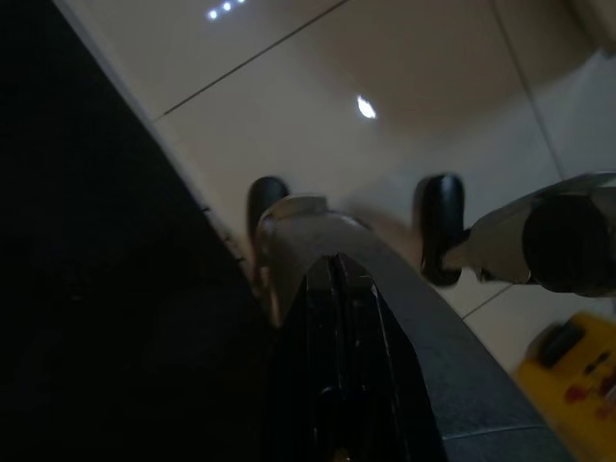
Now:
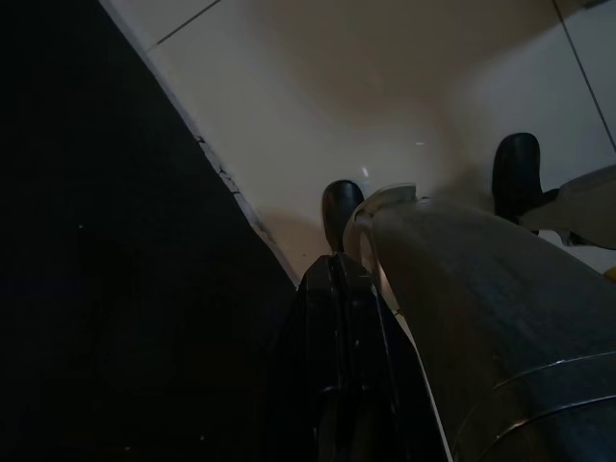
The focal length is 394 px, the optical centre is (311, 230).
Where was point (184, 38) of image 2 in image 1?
[192, 110]
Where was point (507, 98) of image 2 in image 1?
[488, 168]
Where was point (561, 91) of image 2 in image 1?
[531, 162]
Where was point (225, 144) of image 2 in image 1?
[233, 214]
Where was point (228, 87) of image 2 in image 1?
[236, 158]
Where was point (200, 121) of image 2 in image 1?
[207, 192]
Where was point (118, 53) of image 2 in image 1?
[123, 124]
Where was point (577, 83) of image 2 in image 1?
[543, 155]
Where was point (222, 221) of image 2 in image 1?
[229, 290]
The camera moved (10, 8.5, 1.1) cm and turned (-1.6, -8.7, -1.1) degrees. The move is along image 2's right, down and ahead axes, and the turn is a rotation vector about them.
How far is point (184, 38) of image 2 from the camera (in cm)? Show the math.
In image 1: (192, 110)
Lens distortion: small
With the camera's turn undone = (192, 110) rotated by (1.6, 8.7, 1.1) degrees = (256, 100)
Parallax in x = 256 - 184 = 72 px
Pixels from centre = 256 - 311 = -55 px
Depth = (focal length * move right - pixels from centre * move ahead) / parallax = (394 * 10 - (-55) * 1.1) / 72 = (3940 - (-60.5)) / 72 = 4000.5 / 72 = 55.6 cm
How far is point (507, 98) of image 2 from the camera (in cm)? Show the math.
In image 1: (488, 168)
Lens distortion: small
With the camera's turn undone = (488, 168) rotated by (1.6, 8.7, 1.1) degrees = (568, 155)
Parallax in x = 568 - 507 = 61 px
Pixels from centre = 568 - 311 = 257 px
Depth = (focal length * move right - pixels from centre * move ahead) / parallax = (394 * 10 - 257 * 1.1) / 61 = (3940 - 282.7) / 61 = 3657.3 / 61 = 60.0 cm
